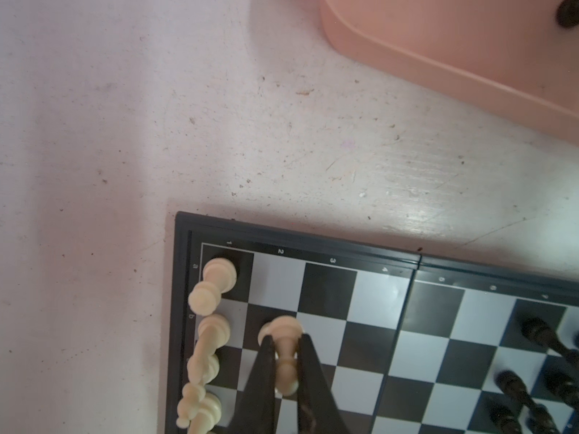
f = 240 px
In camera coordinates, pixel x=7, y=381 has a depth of 17.2 cm.
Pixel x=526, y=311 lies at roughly 13.2 cm from the camera.
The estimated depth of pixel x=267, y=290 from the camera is 13.0 cm.
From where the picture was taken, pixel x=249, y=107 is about 13.0 cm away.
